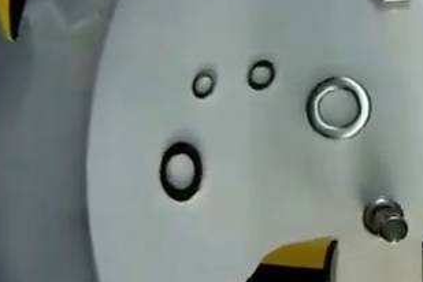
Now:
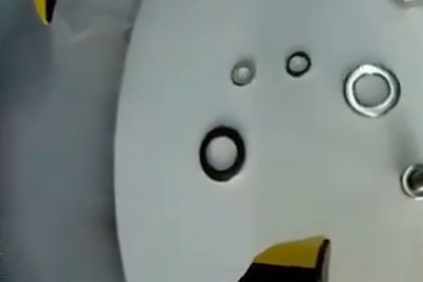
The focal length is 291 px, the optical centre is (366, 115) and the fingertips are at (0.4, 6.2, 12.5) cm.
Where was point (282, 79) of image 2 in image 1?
[244, 92]
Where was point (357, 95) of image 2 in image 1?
[323, 113]
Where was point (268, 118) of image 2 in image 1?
[228, 135]
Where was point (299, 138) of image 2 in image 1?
[257, 160]
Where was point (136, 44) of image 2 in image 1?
[108, 50]
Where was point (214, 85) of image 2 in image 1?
[176, 96]
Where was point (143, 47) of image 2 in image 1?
[114, 53]
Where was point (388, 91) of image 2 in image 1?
[357, 108]
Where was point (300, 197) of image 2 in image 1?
[257, 224]
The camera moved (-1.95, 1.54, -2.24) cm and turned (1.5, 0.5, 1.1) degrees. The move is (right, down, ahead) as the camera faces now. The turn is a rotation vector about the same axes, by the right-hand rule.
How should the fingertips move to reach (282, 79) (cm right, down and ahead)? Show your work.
Same point in image 1: (244, 92)
Lens distortion: too large to triangulate
Depth ≈ 18.4 cm
Right of the camera ≈ -5.5 cm
Down from the camera ≈ -2.3 cm
From the fingertips = (right, down, depth) − fingertips = (-5.5, -2.3, 18.4) − (0.4, 6.2, 12.5) = (-5.9, -8.5, 5.9) cm
Would closing now pinch that exact spot? no
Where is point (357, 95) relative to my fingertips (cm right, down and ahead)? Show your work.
Same point in image 1: (323, 113)
Lens distortion: small
With the camera's turn undone = (323, 113) rotated by (-1.5, -0.5, -1.1) degrees = (320, 121)
Parallax in x = 320 − 357 = -37 px
Pixels from centre = 320 − 366 = -46 px
Depth = (focal length × move right − pixels from centre × move ahead) / parallax = (291 × (-1.95) − (-46) × (-2.24)) / (-37) = (-567.45 − 103.04) / (-37) = -670.49 / (-37) = 18.1 cm
Right of the camera = (x − centre x) × depth / focal length = (357 − 366) × 18.1 / 291 = -0.6 cm
Down from the camera = (y − centre y) × depth / focal length = (95 − 115) × 18.1 / 291 = -1.2 cm
From the fingertips = (right, down, depth) − fingertips = (-0.6, -1.2, 18.1) − (0.4, 6.2, 12.5) = (-1.0, -7.4, 5.6) cm
Would closing now pinch that exact spot? no
